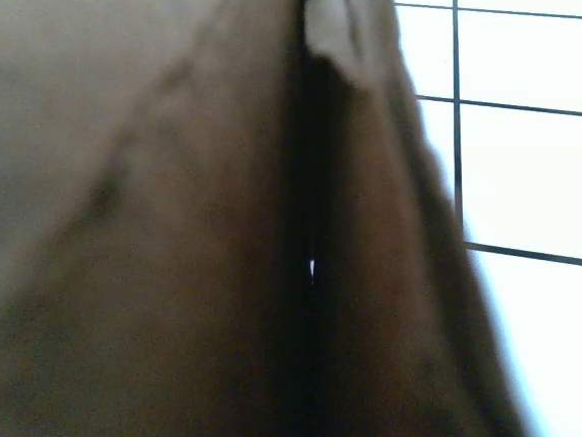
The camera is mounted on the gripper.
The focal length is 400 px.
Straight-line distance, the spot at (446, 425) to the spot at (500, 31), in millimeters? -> Around 295 millimeters
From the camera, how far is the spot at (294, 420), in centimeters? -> Around 6.0 centimeters
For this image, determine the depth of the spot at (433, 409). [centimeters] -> Around 6.3 centimeters
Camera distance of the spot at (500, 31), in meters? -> Around 0.273 meters
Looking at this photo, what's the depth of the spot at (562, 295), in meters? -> Around 0.171 meters
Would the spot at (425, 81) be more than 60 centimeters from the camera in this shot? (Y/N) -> N
